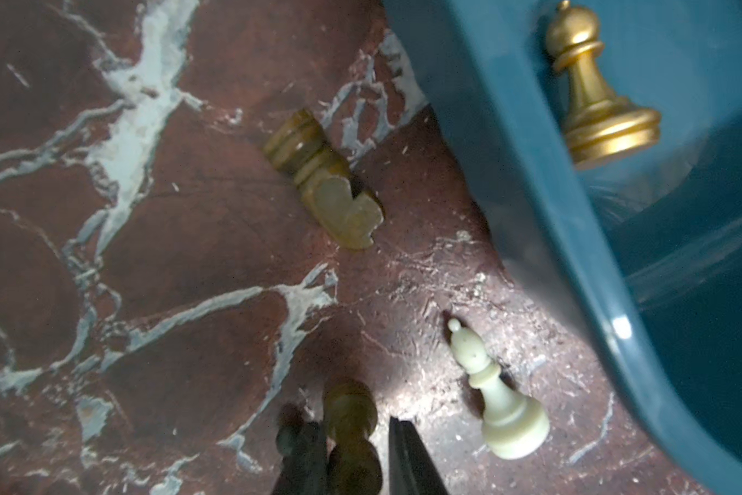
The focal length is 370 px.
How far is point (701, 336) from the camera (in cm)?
9.8
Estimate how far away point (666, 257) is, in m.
0.115
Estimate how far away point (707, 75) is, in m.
0.110
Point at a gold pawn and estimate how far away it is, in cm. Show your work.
Pixel: (607, 129)
Edges: (563, 0), (624, 156)
Apparent size = √((624 − 563)² + (156 − 0)²) = 168 px
Real size ≈ 4.4 cm
Distance from the camera = focal length × real size ÷ apparent size = 370 × 4.4 ÷ 168 = 9.7 cm
